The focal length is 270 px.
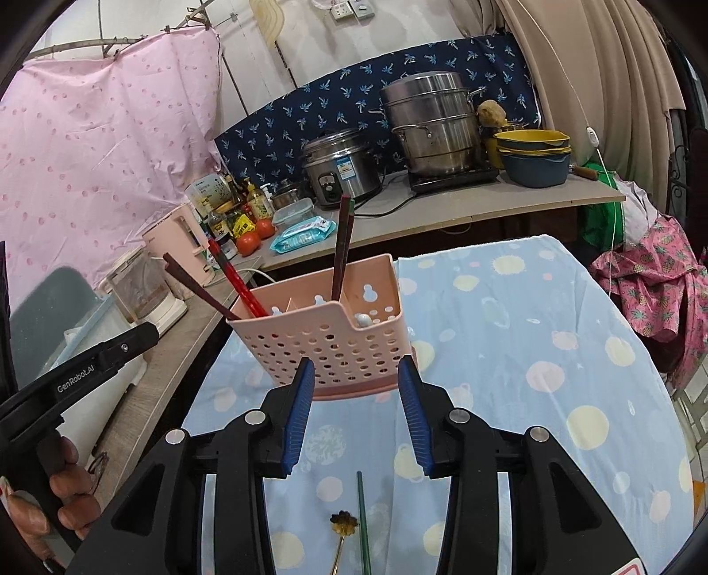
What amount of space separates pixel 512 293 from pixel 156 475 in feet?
1.436

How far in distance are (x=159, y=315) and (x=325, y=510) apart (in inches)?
24.58

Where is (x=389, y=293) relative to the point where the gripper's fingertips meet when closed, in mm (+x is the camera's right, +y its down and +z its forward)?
(36, -41, 175)

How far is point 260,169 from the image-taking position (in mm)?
1162

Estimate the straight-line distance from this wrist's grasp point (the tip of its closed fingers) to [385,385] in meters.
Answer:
0.204

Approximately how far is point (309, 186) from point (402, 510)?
1.165 meters

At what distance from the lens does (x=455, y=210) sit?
61.8cm

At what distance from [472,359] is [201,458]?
1.016ft

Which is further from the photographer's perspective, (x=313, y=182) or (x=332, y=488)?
(x=313, y=182)

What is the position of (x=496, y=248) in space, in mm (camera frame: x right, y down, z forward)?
(272, -95, 477)

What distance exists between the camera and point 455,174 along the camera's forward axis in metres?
0.712

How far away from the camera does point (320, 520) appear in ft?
0.672

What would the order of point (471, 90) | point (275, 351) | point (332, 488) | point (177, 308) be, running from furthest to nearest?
point (471, 90) → point (177, 308) → point (275, 351) → point (332, 488)

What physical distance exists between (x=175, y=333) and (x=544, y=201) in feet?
3.082

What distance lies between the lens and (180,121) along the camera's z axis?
79.6 centimetres

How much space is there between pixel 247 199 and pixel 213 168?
13.08 inches

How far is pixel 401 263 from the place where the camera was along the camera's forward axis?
0.533 metres

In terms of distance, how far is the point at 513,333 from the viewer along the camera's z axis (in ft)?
1.022

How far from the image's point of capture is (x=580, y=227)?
63.5 cm

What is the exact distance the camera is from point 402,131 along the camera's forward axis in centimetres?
69.1

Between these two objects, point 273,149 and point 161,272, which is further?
point 273,149

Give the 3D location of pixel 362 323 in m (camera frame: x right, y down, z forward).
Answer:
(0.006, 0.025, 0.261)

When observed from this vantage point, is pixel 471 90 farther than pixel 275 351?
Yes

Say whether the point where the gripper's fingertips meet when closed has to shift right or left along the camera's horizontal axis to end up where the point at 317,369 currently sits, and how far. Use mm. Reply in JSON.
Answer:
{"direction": "left", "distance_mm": 44}

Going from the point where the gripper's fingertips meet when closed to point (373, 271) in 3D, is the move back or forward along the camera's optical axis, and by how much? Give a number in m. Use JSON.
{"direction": "forward", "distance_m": 0.163}

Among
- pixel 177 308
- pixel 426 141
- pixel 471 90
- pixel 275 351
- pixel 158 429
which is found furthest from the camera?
pixel 471 90

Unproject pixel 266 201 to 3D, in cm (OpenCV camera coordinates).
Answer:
(-37.5, -40.1, 106.1)
